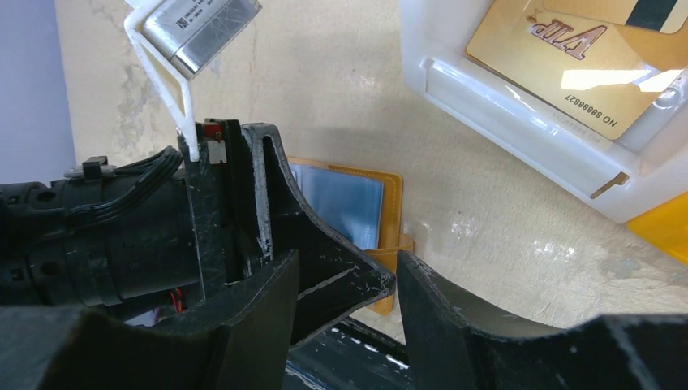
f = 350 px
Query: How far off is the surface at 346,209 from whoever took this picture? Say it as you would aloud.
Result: two hundred fifty millimetres
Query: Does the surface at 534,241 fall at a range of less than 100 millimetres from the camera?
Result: no
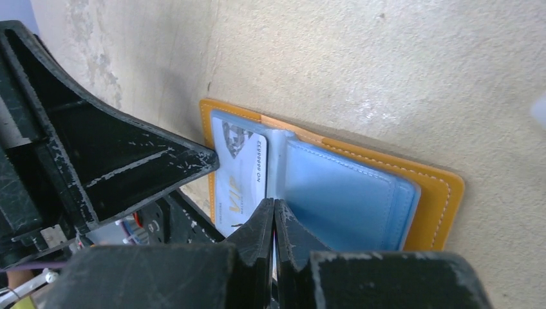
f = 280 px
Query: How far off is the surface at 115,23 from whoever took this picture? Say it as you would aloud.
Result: two hundred thirty-nine millimetres
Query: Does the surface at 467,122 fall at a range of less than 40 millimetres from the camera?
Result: no
